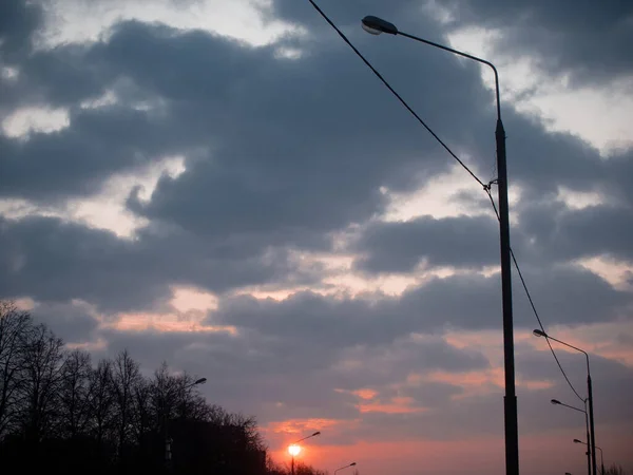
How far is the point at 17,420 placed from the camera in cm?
5319

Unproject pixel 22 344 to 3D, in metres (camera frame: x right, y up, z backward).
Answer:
(-22.58, -8.23, -55.12)

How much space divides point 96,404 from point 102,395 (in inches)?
70.9

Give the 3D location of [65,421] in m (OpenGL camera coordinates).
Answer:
(-23.23, -17.06, -66.50)

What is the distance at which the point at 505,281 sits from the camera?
13195 millimetres

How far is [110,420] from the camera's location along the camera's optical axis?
7600 centimetres

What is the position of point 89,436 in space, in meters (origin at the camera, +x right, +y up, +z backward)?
(-22.58, -19.75, -71.25)

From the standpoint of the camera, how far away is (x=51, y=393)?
59.7 meters

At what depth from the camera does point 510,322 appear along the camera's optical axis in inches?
516

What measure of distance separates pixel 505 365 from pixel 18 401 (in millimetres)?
49002

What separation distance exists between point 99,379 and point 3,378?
25280 millimetres

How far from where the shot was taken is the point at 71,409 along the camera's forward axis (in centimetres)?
6781

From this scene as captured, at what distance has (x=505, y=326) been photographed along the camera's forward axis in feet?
42.9

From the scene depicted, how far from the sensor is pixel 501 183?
1413 centimetres

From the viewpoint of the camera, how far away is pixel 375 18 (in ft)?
39.7
